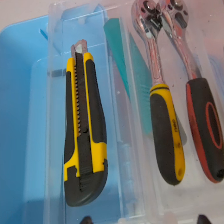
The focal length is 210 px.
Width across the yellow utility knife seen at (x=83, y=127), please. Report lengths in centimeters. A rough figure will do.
about 4 centimeters
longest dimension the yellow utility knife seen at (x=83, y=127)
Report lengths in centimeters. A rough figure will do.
about 14 centimeters
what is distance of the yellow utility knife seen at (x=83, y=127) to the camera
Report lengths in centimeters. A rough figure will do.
about 20 centimeters
